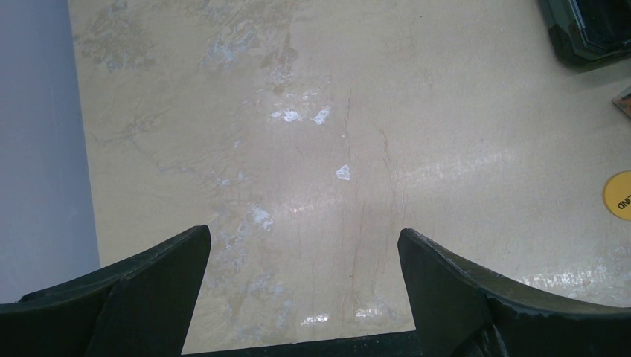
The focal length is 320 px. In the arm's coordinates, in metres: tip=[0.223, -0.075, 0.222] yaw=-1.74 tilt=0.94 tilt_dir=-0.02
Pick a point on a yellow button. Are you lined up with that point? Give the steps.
Yellow button: at (616, 193)
Going straight down, the gripper lands at: (351, 218)
Gap right in the picture ≈ 0.258 m
Gap up in the picture ≈ 0.027 m
Picture right, in the arm's axes = (cos(yaw), sin(yaw)) = (cos(-1.74), sin(-1.74)) = (-0.168, -0.986)
Picture up, in the arm's axes = (-sin(yaw), cos(yaw)) = (0.986, -0.168)
Move = gap right · picture right + gap up · picture up = 0.258 · (-0.168, -0.986) + 0.027 · (0.986, -0.168) = (-0.017, -0.259) m
Goal = tip + move = (0.223, -0.075) + (-0.017, -0.259) = (0.206, -0.334) m
Length of the move = √((-0.017)² + (-0.259)²) = 0.260 m
Lined up (within 0.02 m)? 0.260 ≥ 0.02, so no
